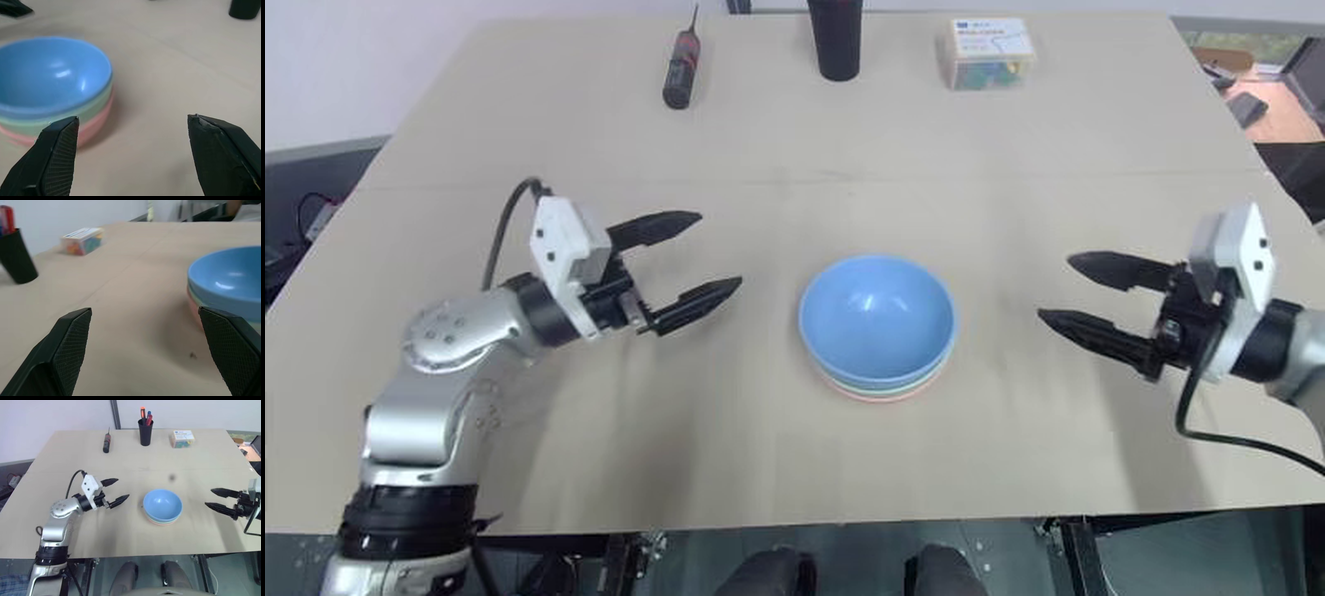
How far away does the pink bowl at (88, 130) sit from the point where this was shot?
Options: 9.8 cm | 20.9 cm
20.9 cm
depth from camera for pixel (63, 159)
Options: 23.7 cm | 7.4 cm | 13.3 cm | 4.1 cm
7.4 cm
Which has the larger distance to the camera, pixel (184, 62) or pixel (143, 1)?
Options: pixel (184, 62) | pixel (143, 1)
pixel (143, 1)
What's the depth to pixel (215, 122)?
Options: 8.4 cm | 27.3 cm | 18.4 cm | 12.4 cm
8.4 cm
